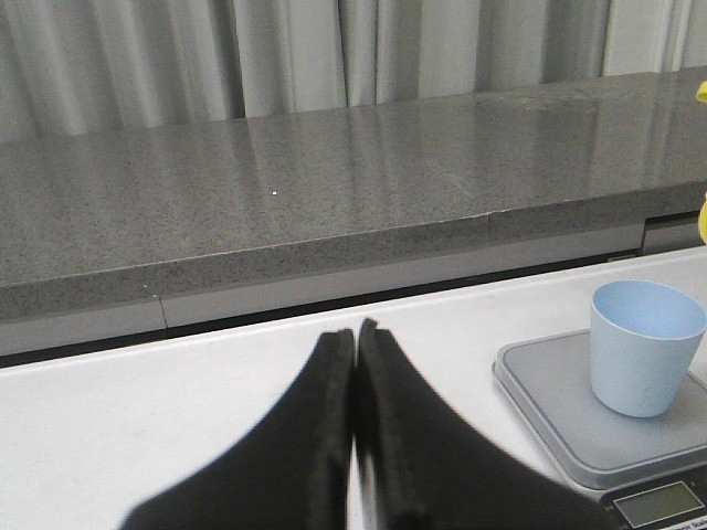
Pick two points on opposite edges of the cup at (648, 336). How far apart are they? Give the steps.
Physical size ≈ 10.0 cm
Edge pixels: (648, 282), (648, 416)
Size in pixels = 416 - 282 = 134 px
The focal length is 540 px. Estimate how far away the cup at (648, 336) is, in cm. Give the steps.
Depth = focal length × physical size / size in pixels = 540 × 10.0 / 134 = 40.3 cm
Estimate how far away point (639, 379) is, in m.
0.386
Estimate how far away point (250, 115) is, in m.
1.127
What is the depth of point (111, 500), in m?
0.417
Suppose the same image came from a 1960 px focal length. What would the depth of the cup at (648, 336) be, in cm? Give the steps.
Depth = focal length × physical size / size in pixels = 1960 × 10.0 / 134 = 146.3 cm
